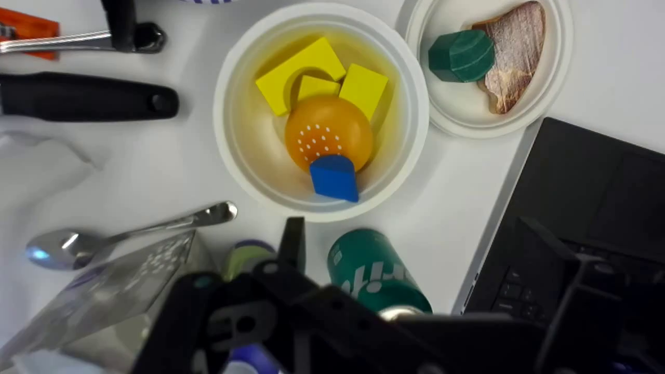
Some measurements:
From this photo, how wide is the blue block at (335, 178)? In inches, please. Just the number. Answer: 1.3
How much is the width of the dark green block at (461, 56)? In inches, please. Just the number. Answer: 2.0
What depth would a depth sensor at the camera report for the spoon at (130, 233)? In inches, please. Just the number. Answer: 13.0
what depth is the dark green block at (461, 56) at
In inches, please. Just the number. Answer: 11.6
